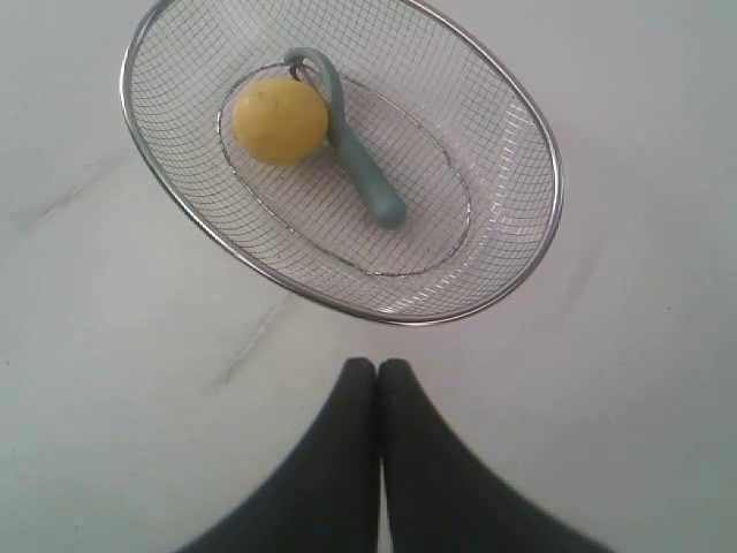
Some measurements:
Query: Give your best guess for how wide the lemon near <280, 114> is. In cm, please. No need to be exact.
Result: 6 centimetres
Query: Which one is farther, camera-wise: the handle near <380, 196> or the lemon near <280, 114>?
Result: The handle
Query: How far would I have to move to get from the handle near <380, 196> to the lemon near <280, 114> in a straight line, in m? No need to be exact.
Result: 0.09 metres
